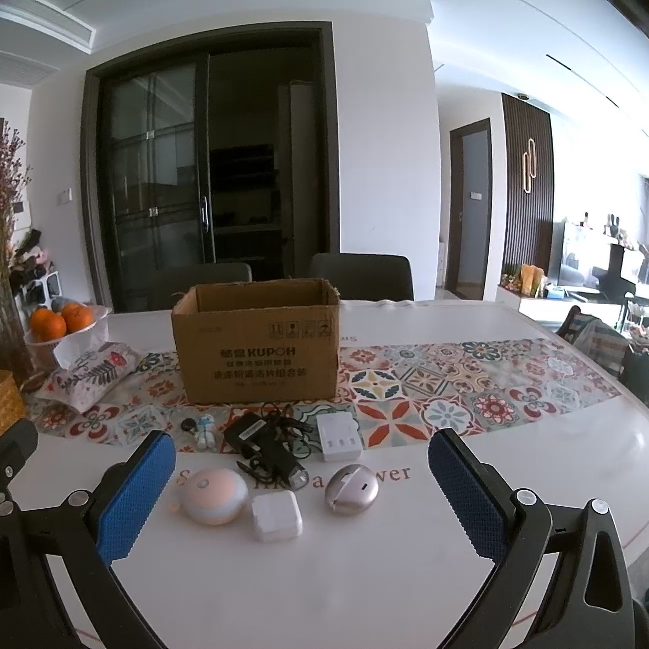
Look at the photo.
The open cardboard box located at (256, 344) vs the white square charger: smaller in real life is the white square charger.
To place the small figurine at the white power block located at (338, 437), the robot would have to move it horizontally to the right in the image.
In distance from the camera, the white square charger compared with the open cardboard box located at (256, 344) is closer.
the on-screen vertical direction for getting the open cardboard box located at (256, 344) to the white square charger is down
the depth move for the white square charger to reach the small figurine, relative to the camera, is farther
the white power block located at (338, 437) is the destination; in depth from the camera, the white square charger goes farther
